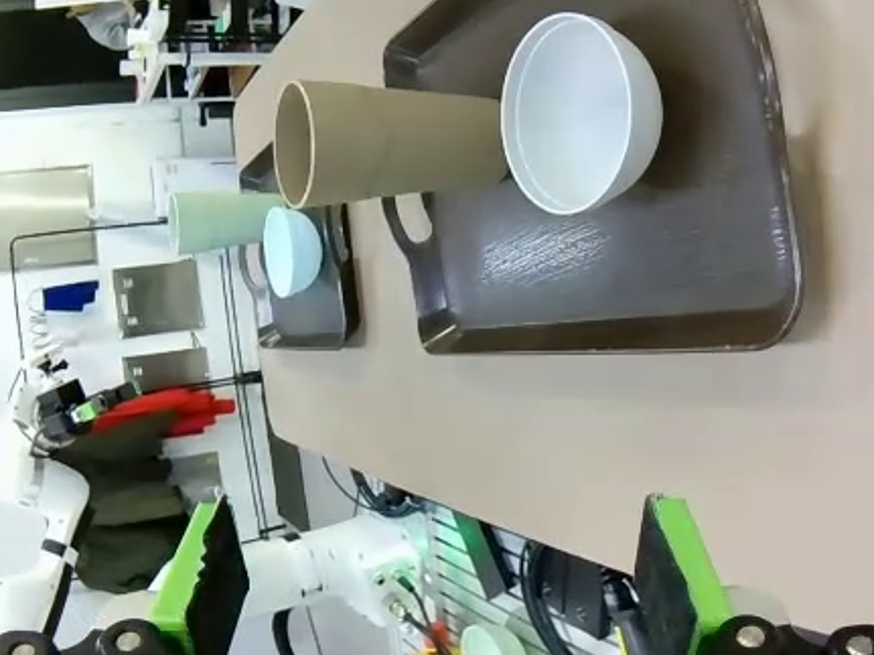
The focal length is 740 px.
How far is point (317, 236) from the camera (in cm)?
87.9
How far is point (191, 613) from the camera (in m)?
0.10
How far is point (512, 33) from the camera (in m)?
0.52
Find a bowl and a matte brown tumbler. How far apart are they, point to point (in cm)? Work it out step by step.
Bowl: pixel (578, 102), depth: about 44.1 cm
Matte brown tumbler: pixel (353, 142), depth: about 46.7 cm
Offset across the image: about 14.4 cm
Depth offset = 46.7 - 44.1 = 2.6 cm
Straight-line distance = sqrt(offset across the image^2 + depth offset^2) = sqrt(14.4^2 + 2.6^2) = 14.6 cm
